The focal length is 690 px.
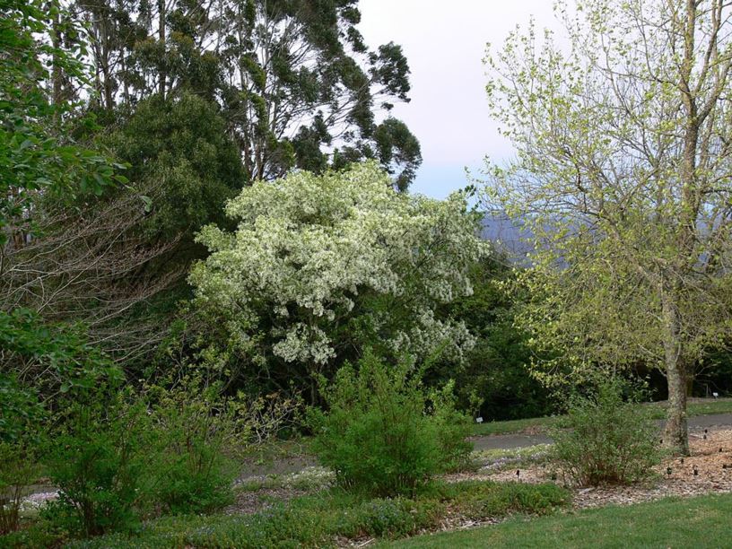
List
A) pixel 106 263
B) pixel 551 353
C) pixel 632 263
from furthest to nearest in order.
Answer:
pixel 551 353
pixel 106 263
pixel 632 263

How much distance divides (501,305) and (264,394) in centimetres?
817

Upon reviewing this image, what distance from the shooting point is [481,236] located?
18578 mm

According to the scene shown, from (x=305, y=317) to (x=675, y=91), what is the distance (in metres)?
9.11

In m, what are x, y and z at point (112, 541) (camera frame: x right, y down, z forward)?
(-2.28, 2.40, 6.20)

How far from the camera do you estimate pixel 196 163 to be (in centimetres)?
1806

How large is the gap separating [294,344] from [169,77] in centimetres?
1132

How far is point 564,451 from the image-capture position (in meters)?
8.05

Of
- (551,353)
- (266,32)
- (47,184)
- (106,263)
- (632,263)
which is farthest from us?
(266,32)

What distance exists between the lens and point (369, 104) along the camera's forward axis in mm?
27016

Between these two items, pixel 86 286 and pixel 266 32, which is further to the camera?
pixel 266 32

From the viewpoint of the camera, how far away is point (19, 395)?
5.18 metres

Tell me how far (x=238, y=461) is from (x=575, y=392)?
15.6 feet

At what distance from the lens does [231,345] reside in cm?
1312

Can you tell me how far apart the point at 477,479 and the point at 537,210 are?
3844 millimetres

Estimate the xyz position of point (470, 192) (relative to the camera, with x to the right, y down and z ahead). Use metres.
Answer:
(2.51, -1.97, 16.59)

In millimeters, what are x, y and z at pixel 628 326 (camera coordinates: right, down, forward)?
(3718, 731, 9781)

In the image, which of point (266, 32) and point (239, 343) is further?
point (266, 32)

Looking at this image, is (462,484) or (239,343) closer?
(462,484)

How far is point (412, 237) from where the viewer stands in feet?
50.5

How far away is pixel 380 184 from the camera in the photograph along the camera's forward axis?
16.3 meters

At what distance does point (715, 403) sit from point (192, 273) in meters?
13.8

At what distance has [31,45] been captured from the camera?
556 centimetres
